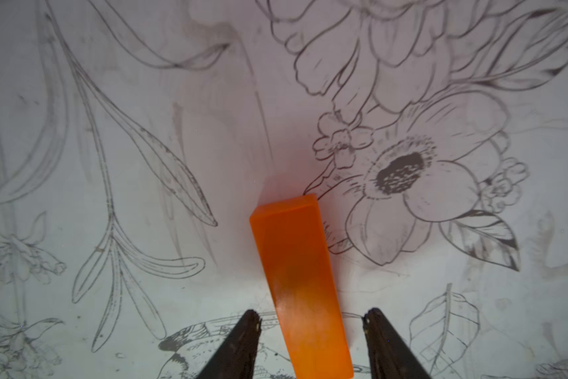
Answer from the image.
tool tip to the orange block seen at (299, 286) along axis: 10 mm
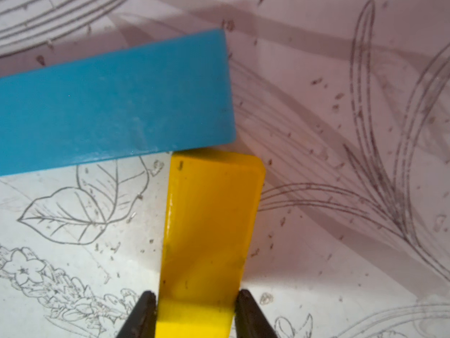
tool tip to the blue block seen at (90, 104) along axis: 13 mm
